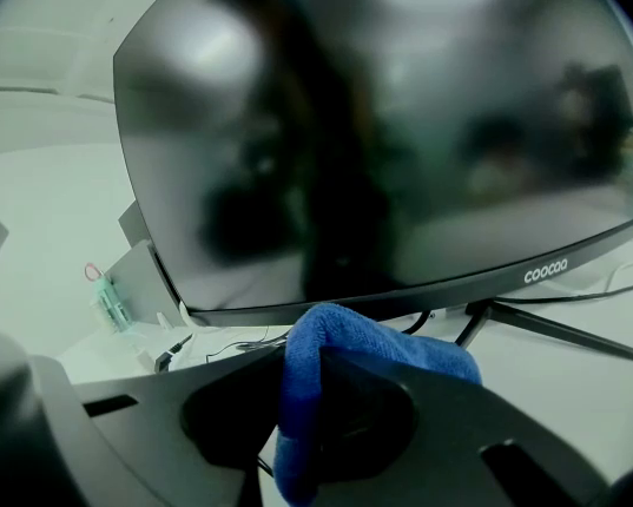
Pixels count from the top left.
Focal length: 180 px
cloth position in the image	(303,367)
